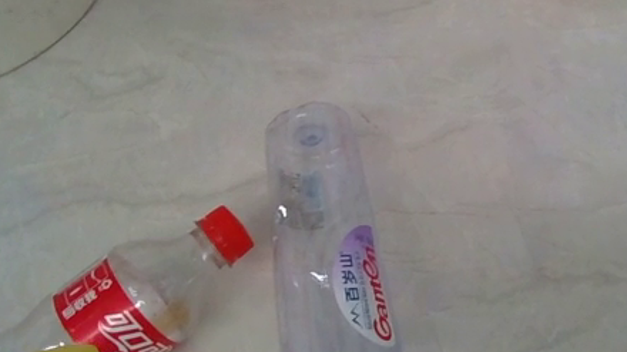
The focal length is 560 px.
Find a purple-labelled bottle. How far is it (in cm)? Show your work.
Pixel: (332, 271)
Opposite edges: (274, 283), (382, 272)
Apparent size = √((382 − 274)² + (283 − 272)²) = 109 px
True size ≈ 5.2 cm
Depth = focal length × true size / apparent size = 560 × 5.2 / 109 = 26.7 cm
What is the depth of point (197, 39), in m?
0.474
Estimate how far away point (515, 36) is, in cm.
39.1
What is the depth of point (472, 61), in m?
0.386
